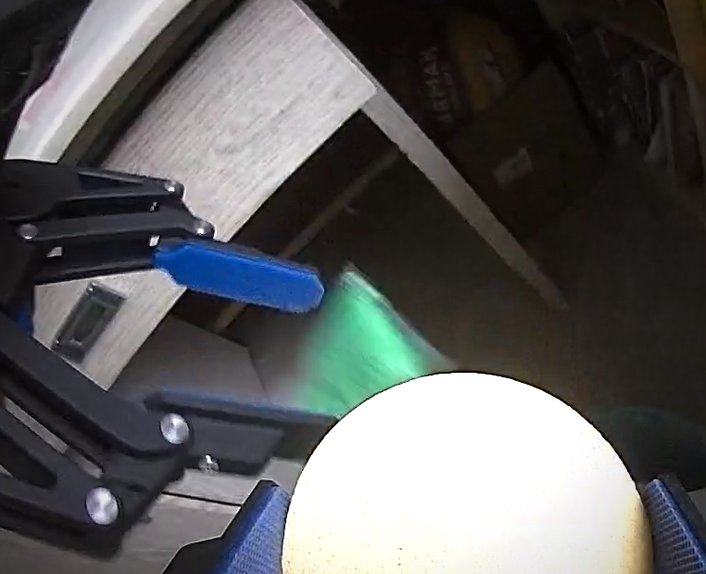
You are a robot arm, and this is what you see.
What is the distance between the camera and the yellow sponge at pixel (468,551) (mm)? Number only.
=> 93
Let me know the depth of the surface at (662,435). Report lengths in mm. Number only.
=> 498
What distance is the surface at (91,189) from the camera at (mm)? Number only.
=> 179
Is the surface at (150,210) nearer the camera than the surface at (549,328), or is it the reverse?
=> surface at (150,210)
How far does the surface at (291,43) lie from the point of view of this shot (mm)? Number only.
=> 345
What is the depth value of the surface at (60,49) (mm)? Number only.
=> 135
